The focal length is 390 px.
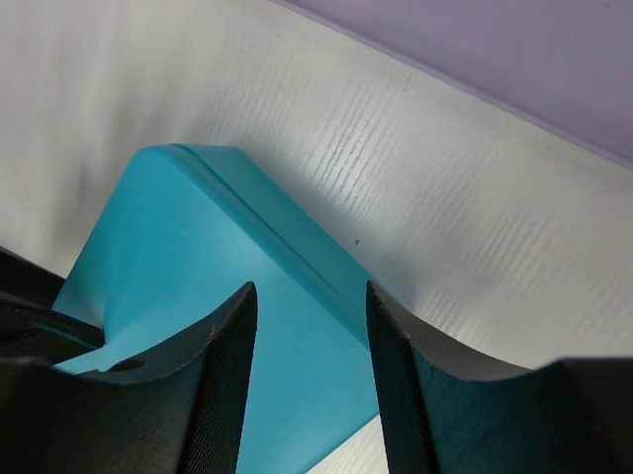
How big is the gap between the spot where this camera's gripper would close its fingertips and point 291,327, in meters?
0.05

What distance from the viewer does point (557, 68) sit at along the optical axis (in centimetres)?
18.7

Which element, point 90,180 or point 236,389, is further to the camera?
point 90,180

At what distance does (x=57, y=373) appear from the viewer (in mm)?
40

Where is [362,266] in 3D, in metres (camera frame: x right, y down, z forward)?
(0.030, 0.017, 0.241)

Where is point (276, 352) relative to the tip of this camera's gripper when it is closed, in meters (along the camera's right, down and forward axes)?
(-0.018, 0.037, 0.048)

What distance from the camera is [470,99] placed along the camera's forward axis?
8.05 inches

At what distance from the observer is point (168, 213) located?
204 mm

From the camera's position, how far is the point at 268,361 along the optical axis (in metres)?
0.20

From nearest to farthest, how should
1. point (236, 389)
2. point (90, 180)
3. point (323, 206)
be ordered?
point (236, 389) → point (323, 206) → point (90, 180)

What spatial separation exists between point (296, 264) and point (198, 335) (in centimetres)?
9.6

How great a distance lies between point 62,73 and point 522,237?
0.35 m

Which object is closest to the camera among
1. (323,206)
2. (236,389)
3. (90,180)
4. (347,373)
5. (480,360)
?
(480,360)

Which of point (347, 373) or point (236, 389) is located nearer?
point (236, 389)

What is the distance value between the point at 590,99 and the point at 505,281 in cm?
10.0

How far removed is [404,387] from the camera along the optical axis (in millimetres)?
85

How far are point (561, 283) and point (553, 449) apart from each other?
0.20 m

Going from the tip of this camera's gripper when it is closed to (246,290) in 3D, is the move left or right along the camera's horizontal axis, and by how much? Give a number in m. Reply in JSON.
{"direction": "left", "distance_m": 0.022}

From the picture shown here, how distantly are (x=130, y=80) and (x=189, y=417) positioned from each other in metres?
0.28

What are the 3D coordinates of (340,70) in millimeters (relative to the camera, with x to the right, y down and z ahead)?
(15, -98, 226)

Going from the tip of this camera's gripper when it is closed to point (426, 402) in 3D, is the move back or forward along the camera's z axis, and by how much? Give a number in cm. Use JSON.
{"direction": "back", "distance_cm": 8.1}

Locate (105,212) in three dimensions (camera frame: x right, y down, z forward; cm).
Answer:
(-11.9, -1.4, 21.9)

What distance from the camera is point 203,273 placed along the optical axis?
0.20 m

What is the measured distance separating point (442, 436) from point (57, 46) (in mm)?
372

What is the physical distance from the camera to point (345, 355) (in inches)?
7.24

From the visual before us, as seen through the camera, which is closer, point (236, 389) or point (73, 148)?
point (236, 389)

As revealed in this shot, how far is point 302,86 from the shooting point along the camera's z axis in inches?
9.28
